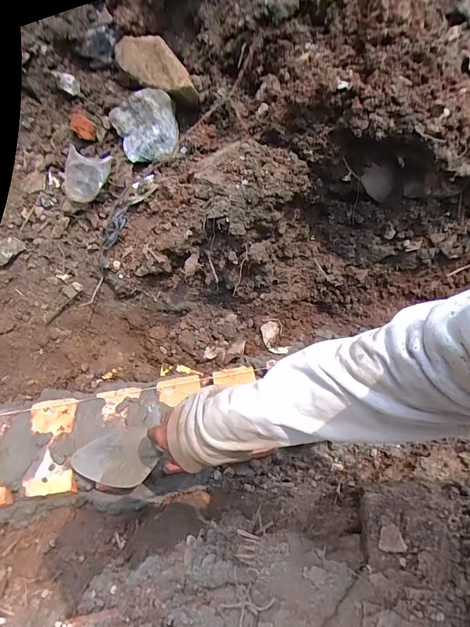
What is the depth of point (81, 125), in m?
0.751
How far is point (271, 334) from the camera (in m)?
0.758
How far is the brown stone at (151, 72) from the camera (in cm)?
74.8
